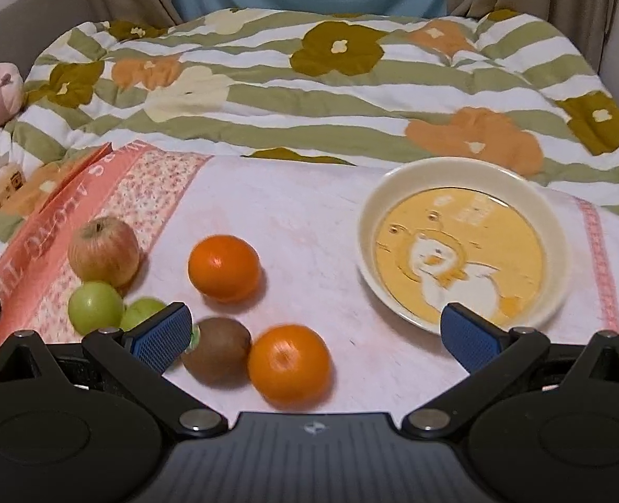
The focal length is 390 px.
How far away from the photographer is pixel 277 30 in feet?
3.373

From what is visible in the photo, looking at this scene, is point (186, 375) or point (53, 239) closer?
point (186, 375)

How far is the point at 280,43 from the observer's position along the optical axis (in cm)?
99.6

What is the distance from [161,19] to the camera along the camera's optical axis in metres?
1.335

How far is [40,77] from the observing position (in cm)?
97.5

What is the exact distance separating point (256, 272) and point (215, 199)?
5.35 inches

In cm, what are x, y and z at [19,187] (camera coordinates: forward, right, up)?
(75.7, -71.7, 13.8)

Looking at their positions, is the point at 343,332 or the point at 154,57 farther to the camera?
the point at 154,57

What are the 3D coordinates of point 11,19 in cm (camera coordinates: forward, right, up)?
(89.0, -107.6, 79.2)

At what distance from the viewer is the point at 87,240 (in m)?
0.319

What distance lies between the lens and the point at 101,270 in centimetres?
31.6

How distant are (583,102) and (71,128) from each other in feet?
4.422

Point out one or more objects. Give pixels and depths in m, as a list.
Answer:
- kiwi (216,350): 0.265 m
- bowl (370,227): 0.352 m

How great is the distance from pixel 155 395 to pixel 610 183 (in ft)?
2.577

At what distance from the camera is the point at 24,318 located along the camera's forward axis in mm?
340

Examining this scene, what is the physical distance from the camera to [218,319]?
0.915 feet

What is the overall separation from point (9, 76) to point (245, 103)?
0.716 metres

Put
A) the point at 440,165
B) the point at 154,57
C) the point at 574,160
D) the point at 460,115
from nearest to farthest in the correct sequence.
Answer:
the point at 440,165
the point at 574,160
the point at 460,115
the point at 154,57
